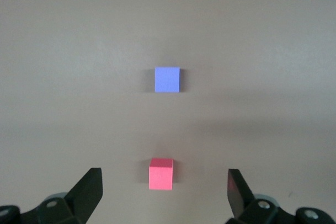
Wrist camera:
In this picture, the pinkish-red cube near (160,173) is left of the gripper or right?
left
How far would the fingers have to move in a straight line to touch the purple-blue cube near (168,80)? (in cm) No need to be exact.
~38 centimeters
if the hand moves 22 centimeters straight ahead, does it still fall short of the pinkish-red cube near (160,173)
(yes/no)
yes
